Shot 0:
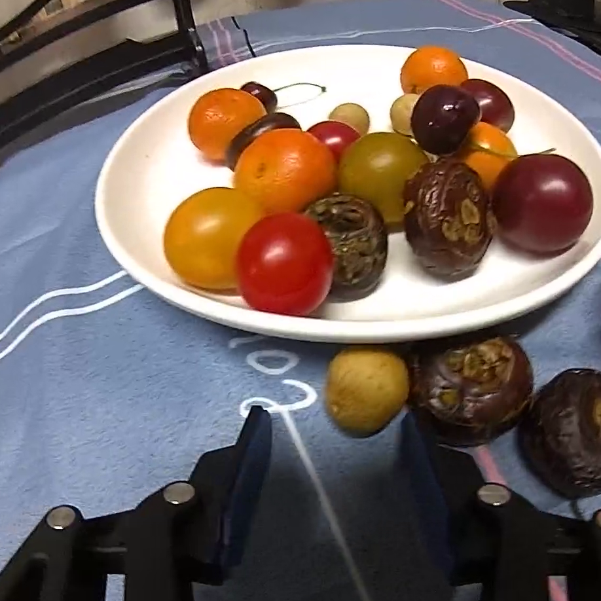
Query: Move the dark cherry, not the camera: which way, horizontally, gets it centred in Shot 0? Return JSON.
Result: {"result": "left"}
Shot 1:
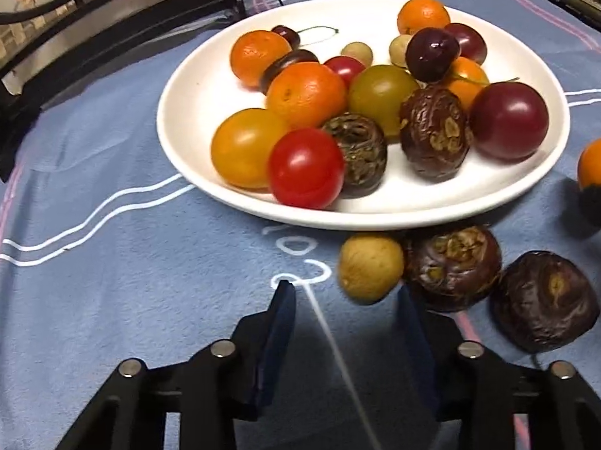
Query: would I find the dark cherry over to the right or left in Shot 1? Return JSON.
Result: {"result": "right"}
